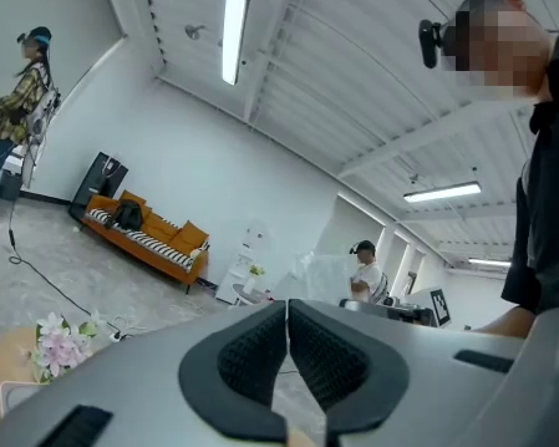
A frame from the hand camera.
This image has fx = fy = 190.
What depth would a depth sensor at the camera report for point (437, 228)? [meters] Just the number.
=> 3.63
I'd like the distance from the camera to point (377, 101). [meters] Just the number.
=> 1.71
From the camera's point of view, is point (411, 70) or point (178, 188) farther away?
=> point (178, 188)
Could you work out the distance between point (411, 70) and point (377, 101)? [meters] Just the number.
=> 0.54
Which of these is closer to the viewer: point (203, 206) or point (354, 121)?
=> point (354, 121)
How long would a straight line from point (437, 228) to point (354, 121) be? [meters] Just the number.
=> 3.46
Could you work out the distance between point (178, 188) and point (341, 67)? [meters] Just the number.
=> 2.82
